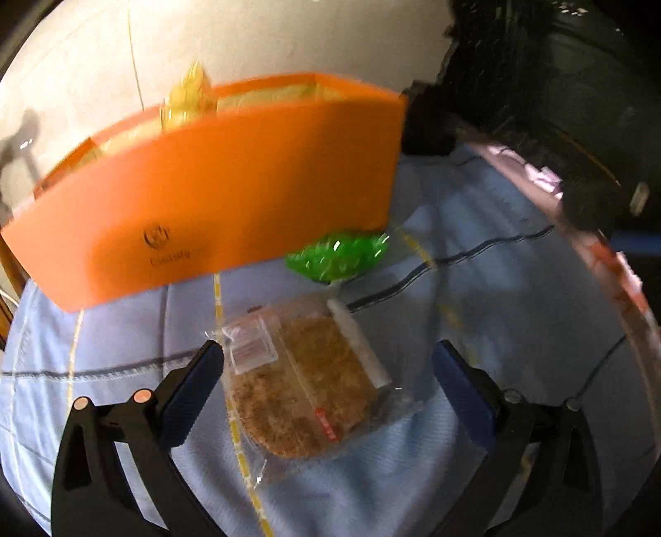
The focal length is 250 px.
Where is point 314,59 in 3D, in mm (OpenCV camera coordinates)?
(-18, -312, 276)

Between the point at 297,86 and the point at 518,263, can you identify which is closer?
the point at 518,263

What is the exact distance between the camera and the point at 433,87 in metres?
0.26

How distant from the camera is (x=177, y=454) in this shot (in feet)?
0.33

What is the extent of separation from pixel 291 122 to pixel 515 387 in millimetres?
216

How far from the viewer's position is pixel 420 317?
163 mm

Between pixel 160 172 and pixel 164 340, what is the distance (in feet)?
0.37

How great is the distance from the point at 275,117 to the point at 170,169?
0.06m

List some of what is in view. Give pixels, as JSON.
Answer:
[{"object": "clear-wrapped biscuit packet", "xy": [306, 380]}]

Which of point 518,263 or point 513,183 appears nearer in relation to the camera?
point 518,263

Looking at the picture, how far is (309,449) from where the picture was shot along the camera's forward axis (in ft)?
0.32

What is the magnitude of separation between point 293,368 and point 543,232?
1.053 feet

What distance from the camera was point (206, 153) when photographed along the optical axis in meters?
0.12

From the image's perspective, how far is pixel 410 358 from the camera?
14.5 centimetres

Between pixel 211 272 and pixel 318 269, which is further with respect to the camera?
pixel 211 272

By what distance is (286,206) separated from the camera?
161 millimetres

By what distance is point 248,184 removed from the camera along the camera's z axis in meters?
0.14

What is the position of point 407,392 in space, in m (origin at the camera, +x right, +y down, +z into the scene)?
(0.047, 0.069, 0.131)
